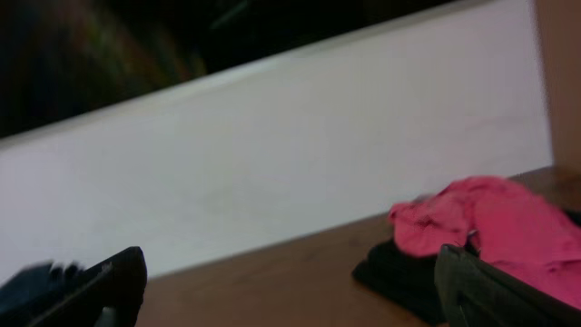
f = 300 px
Relative to the camera, the coral cloth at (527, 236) sits at a depth of 14.7 inches.
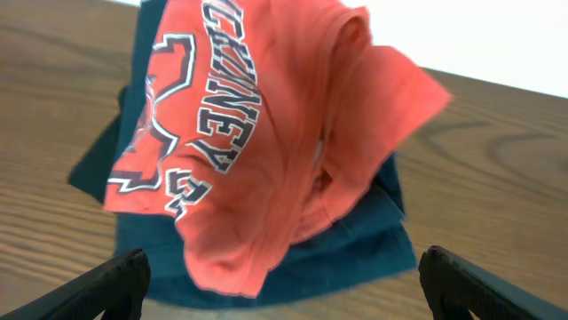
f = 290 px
Relative to the camera, the coral cloth at (272, 83) sits at a depth of 9.3 inches.
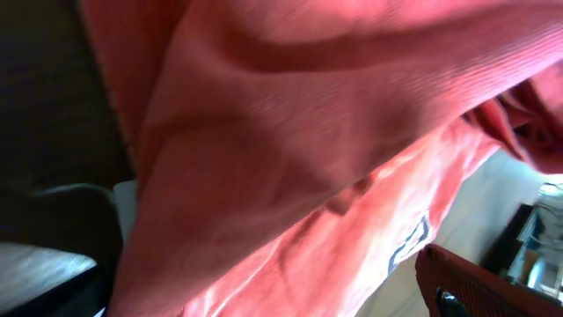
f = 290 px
Relative to the camera, the coral cloth at (292, 100) sits at a depth of 3.0 inches.
